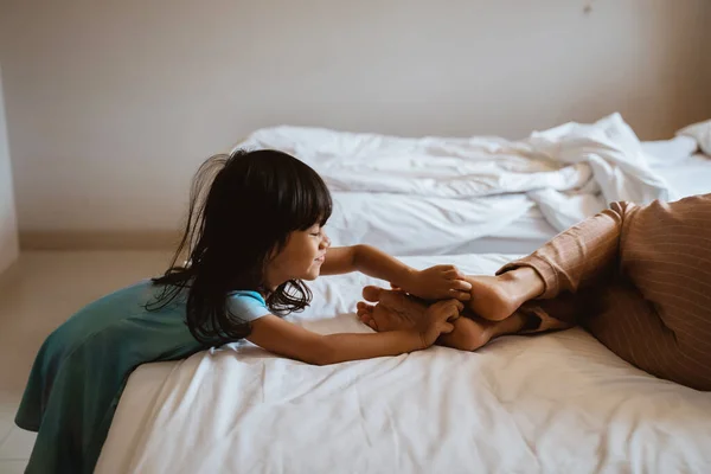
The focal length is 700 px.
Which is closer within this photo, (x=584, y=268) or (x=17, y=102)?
(x=584, y=268)

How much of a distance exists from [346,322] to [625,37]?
2.17 meters

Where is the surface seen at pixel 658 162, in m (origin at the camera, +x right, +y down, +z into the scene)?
(0.99, -0.24, 2.29)

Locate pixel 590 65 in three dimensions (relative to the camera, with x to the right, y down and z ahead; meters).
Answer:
(0.96, -0.70, 2.86)

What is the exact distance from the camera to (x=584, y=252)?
3.97ft

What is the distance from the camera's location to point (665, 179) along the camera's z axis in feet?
6.88

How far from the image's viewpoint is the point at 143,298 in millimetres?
1189

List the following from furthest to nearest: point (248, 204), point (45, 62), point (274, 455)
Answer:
point (45, 62) → point (248, 204) → point (274, 455)

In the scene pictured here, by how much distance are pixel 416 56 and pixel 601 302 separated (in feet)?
5.76

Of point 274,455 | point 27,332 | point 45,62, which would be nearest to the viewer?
point 274,455

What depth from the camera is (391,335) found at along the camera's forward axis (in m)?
1.14

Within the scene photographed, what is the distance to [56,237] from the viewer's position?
9.29 feet

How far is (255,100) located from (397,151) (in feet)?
2.52

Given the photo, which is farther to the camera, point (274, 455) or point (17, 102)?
point (17, 102)

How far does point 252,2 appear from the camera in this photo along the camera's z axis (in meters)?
2.67

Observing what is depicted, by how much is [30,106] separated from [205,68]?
690 millimetres

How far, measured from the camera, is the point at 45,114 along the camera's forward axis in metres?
2.71

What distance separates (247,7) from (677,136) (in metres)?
1.65

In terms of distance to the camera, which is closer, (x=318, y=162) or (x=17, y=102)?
(x=318, y=162)

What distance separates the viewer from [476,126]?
113 inches

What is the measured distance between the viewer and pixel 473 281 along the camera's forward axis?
117 cm

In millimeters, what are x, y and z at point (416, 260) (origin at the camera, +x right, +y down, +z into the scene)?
(136, 52, 1561)

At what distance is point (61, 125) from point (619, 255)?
224 cm
